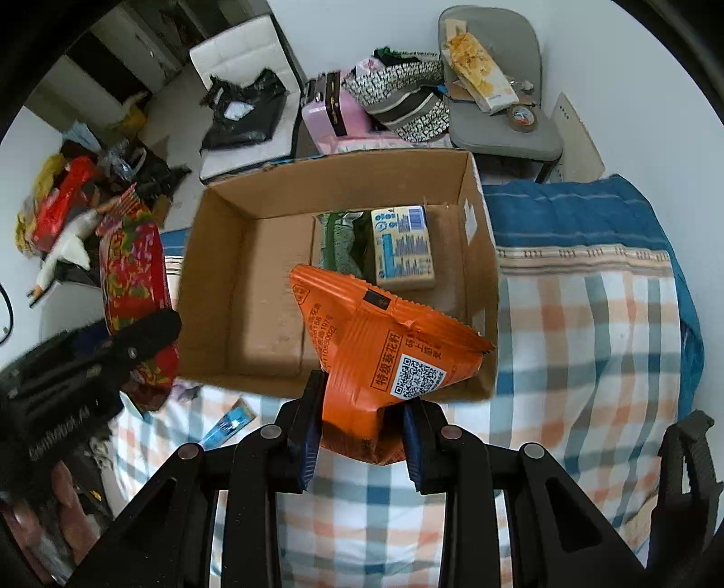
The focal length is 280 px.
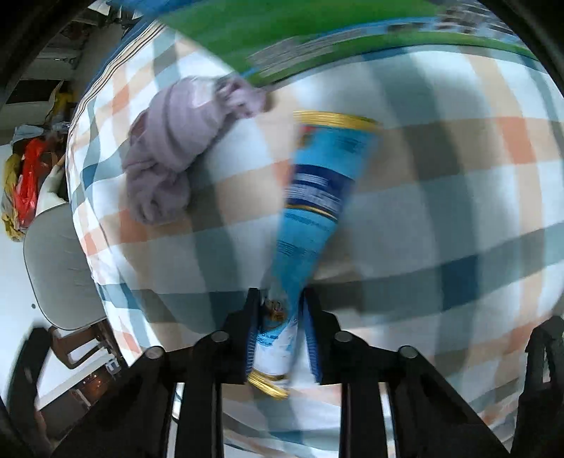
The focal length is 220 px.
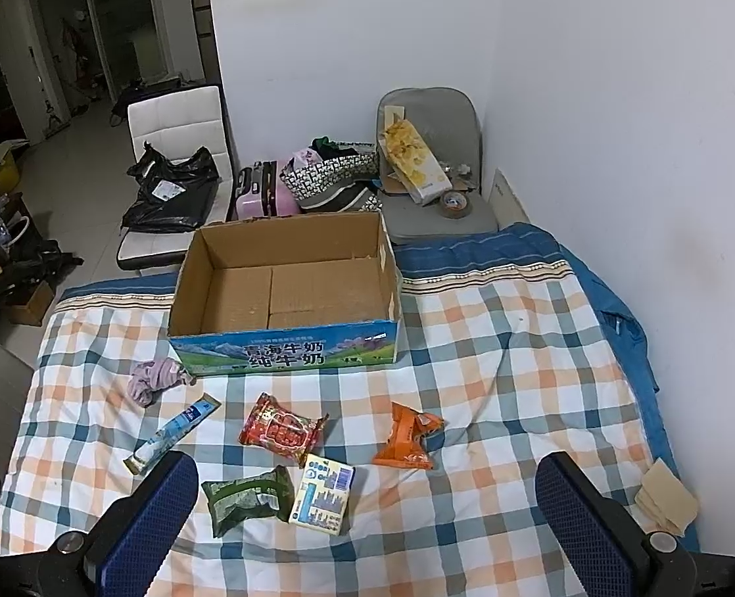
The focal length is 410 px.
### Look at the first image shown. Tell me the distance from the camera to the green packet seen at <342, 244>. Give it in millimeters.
319 mm

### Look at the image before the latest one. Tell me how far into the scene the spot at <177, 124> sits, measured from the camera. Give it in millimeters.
98 mm

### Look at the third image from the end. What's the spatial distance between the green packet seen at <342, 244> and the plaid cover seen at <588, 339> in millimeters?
331 mm

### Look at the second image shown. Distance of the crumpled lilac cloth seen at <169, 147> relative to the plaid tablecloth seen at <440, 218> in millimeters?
148 mm

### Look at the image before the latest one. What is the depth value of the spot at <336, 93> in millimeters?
90 mm

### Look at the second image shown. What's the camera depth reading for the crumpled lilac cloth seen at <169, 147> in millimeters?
103 mm

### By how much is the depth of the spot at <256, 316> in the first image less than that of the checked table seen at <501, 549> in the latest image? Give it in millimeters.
83 mm

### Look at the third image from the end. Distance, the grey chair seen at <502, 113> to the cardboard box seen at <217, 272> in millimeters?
984 mm

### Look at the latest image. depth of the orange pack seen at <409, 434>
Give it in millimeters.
513 mm

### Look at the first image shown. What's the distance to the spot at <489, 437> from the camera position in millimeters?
275 mm

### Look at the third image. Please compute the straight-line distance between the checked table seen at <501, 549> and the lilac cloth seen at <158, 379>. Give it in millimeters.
573 mm

